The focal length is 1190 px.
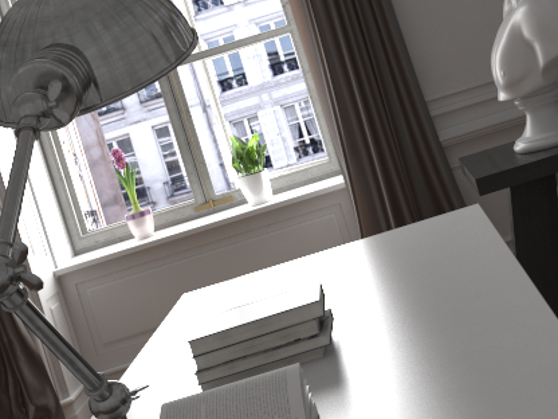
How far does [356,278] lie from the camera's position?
9.61ft

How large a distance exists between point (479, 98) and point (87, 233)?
2262 millimetres

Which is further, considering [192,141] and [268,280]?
[192,141]

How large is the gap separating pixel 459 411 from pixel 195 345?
71 cm

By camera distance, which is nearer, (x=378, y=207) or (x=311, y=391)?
(x=311, y=391)

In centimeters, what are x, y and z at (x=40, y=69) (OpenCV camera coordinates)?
(-21, -13, 108)

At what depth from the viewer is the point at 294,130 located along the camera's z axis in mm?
8988

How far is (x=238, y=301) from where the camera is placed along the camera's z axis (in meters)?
3.14

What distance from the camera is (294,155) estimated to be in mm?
9013

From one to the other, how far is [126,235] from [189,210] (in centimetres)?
35

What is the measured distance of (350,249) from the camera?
3381 mm

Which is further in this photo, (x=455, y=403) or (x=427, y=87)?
(x=427, y=87)

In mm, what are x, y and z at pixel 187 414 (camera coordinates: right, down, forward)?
(-136, 305, 1870)

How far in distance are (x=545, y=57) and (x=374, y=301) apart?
1.65 metres

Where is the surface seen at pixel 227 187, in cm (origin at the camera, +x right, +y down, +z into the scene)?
(-39, -17, 907)

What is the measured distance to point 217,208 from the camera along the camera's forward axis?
619 centimetres

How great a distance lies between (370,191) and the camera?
532 cm

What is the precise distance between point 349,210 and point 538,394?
4.15 meters

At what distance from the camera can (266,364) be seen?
2.27 meters

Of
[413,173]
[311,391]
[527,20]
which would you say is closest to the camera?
[311,391]

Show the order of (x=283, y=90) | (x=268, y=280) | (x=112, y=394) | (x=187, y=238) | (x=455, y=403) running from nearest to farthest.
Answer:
(x=112, y=394) < (x=455, y=403) < (x=268, y=280) < (x=187, y=238) < (x=283, y=90)

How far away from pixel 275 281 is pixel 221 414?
4.65 feet

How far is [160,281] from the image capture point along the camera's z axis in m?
5.93
